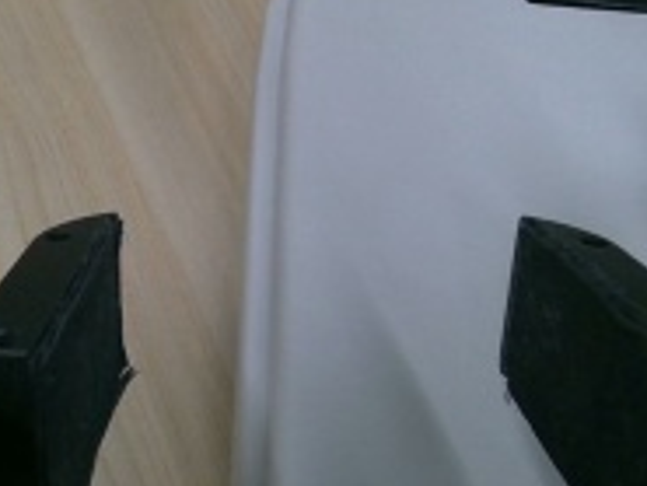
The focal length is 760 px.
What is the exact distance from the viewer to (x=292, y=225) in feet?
0.45

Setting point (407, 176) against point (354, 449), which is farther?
point (407, 176)

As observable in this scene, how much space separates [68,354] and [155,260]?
8.5cm

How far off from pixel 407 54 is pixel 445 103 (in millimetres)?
14

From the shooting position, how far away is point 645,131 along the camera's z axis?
15.9 cm

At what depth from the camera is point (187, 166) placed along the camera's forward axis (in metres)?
0.17

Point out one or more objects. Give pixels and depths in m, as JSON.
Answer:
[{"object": "white lid", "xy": [550, 145], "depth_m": 0.154}]

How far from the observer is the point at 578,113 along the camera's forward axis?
0.520 feet

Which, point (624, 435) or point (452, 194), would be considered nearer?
point (624, 435)

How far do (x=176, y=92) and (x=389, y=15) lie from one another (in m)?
0.05

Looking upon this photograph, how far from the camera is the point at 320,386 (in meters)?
0.13

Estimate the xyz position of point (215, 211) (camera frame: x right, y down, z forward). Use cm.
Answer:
(-2.4, -0.7, 16.6)

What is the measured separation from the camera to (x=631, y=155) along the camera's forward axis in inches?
6.14

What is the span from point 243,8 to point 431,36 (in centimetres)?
5.5

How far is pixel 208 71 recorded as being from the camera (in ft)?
0.59

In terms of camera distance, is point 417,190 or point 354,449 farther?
point 417,190

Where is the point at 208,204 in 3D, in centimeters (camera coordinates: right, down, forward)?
(-2.6, -0.9, 16.7)

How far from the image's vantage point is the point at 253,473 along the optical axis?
124 mm
